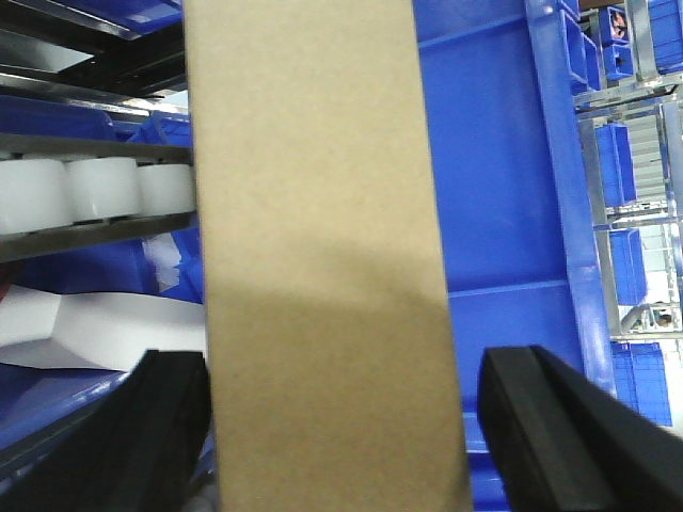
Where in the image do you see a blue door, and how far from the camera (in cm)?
Blue door not found.
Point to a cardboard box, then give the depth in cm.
<320, 245>, 10.6 cm
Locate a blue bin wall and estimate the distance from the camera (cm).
<491, 160>, 29.6 cm
